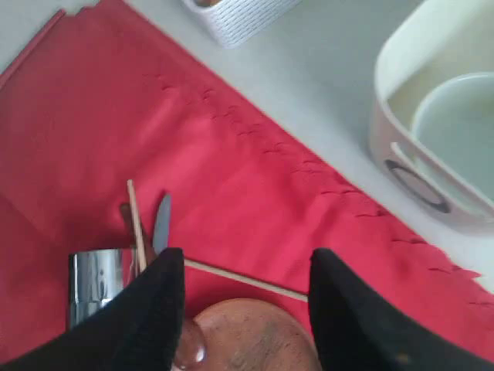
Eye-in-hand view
Taken left-right from the claw, the plate located at column 255, row 340 is located 1.1 cm to the right.
Distance from the fingertips to the pale green-white bowl located at column 459, row 139: 33.2 cm.
Seen from the hand camera, aiming at the plate located at column 255, row 340 calls for a shift down.
